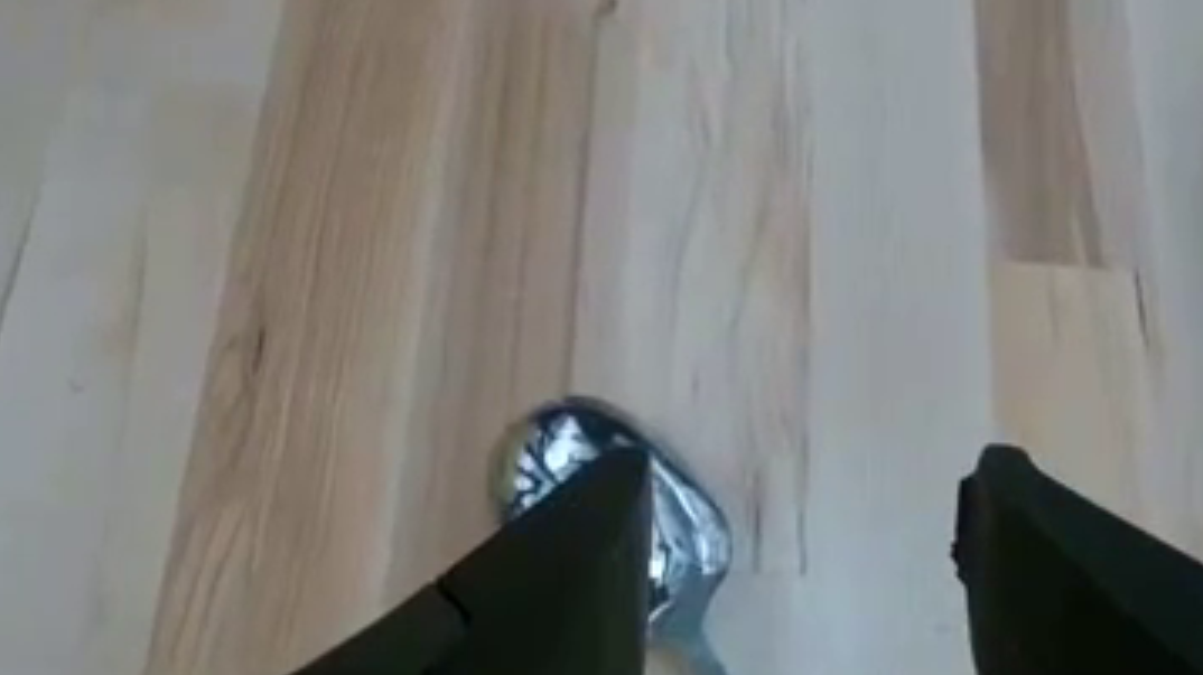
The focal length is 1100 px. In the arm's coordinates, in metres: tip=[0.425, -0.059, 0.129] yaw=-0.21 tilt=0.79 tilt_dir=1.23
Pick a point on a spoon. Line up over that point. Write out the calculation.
Spoon: pixel (680, 542)
Spot straight below the gripper: (676, 655)
Offset right in the image: about 0.000 m
Offset up in the image: about 0.021 m
Image right, in the arm's axes = (cos(yaw), sin(yaw)) = (cos(-0.21), sin(-0.21)) = (0.978, -0.208)
Image up, in the arm's axes = (-sin(yaw), cos(yaw)) = (0.208, 0.978)
Move = offset right * image right + offset up * image up = 0.000 * (0.978, -0.208) + 0.021 * (0.208, 0.978) = (0.004, 0.021) m
Goal = tip + move = (0.425, -0.059) + (0.004, 0.021) = (0.429, -0.038) m
Distance to move = sqrt(0.004^2 + 0.021^2) = 0.021 m
Lined up to begin with (within 0.02 m)? 0.021 >= 0.02, so no
